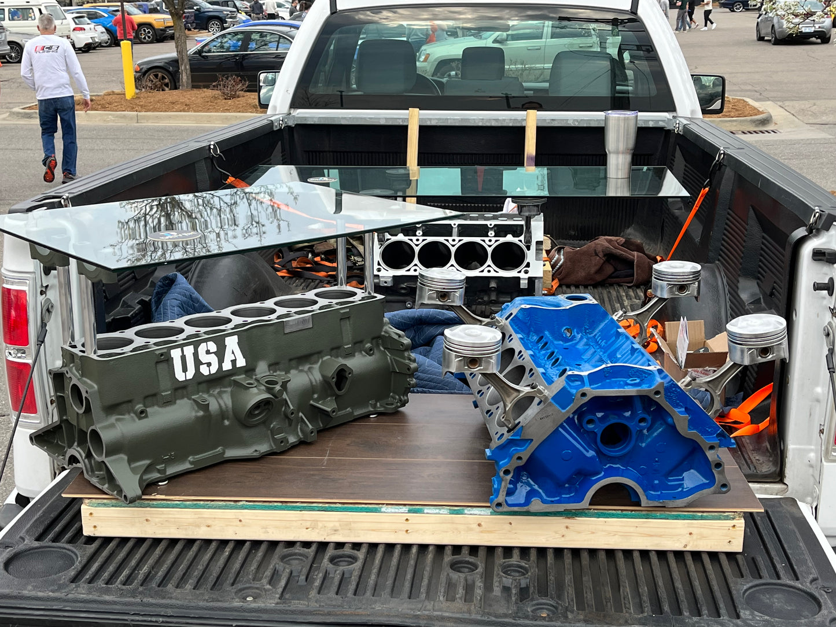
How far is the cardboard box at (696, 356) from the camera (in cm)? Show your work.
Opposite edges: (657, 341), (727, 341)
Real span: about 23.5 cm
Span in pixels = 727 - 657 = 70 px
Focal length: about 950 px
Distance = focal length * real span / span in pixels = 950 * 23.5 / 70 = 318.9 cm
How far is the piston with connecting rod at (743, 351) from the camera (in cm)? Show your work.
Opposite edges: (689, 395), (784, 318)
Real span: about 31.4 cm
Span in pixels = sqrt((784 - 689)^2 + (395 - 318)^2) = 122 px
Distance = focal length * real span / span in pixels = 950 * 31.4 / 122 = 244.5 cm
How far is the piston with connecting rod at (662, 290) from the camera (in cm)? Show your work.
Opposite edges: (633, 321), (694, 263)
Real span: about 28.1 cm
Span in pixels = sqrt((694 - 633)^2 + (321 - 263)^2) = 84 px
Distance = focal length * real span / span in pixels = 950 * 28.1 / 84 = 317.8 cm
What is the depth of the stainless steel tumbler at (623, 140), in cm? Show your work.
Opposite edges: (621, 110), (619, 178)
Real span: about 33.6 cm
Span in pixels = sqrt((621 - 619)^2 + (178 - 110)^2) = 68 px
Distance = focal length * real span / span in pixels = 950 * 33.6 / 68 = 469.4 cm
